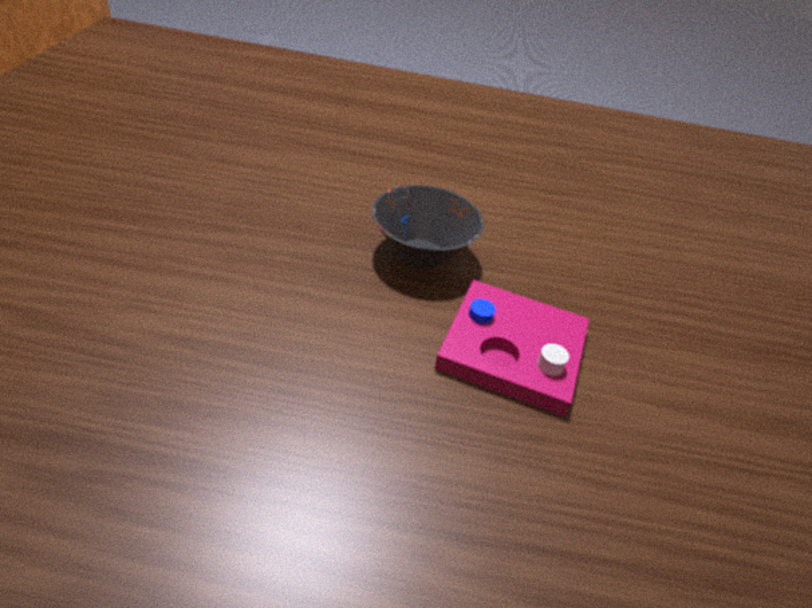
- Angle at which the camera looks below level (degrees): 42
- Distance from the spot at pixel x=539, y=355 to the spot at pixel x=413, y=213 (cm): 20.1
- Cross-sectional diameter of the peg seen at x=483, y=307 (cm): 2.1
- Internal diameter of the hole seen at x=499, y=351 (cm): 3.3
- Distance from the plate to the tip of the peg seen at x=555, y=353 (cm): 1.4
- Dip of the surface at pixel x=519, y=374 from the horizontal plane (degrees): 0
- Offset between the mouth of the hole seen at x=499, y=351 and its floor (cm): 1.1
